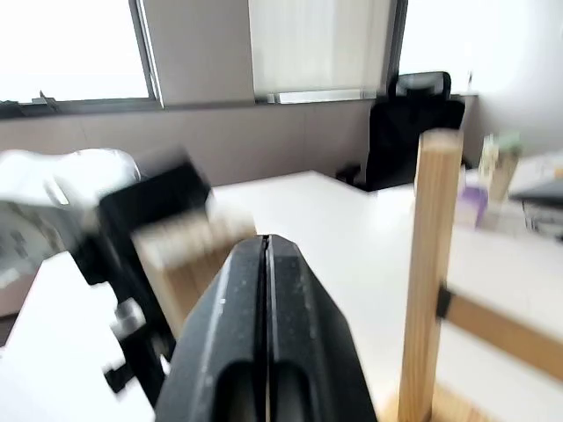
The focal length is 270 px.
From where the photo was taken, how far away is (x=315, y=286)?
0.066 metres

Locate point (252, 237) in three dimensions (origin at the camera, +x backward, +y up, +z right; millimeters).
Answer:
(-98, -4, -9)

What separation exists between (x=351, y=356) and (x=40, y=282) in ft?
1.621

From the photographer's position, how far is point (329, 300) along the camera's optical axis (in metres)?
0.064

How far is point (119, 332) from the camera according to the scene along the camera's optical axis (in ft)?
0.412

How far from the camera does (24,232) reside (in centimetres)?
15.9

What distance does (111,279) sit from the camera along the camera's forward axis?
5.75 inches

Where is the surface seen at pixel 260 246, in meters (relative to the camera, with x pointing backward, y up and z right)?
(-0.085, -0.007, -0.005)

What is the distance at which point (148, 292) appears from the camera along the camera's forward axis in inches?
4.97

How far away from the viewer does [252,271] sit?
7.0 cm

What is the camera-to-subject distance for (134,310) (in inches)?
5.45

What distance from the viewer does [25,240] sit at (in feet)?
0.529

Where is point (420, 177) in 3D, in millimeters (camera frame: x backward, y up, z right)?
(-123, 23, 66)
